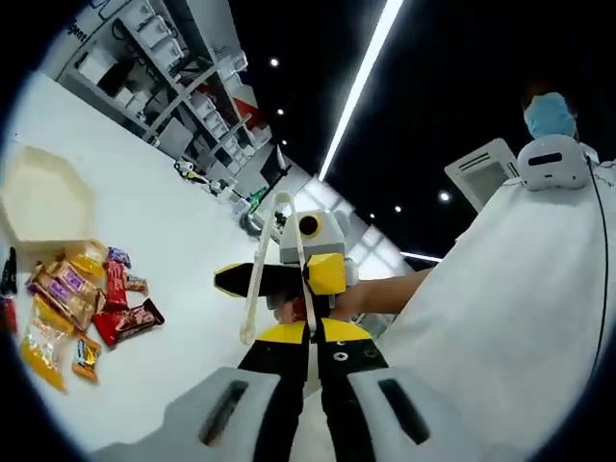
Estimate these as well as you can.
camera depth of the white table at (183, 250): 0.39 metres
3D dist the white table at (183, 250) to the spot at pixel (151, 141): 2.15 metres
the spot at pixel (150, 288) or the spot at pixel (271, 64) farther away: the spot at pixel (271, 64)
straight-line distance the spot at pixel (335, 89) to the spot at pixel (367, 269): 4.82 metres
range to the spot at pixel (335, 89): 2.89 metres
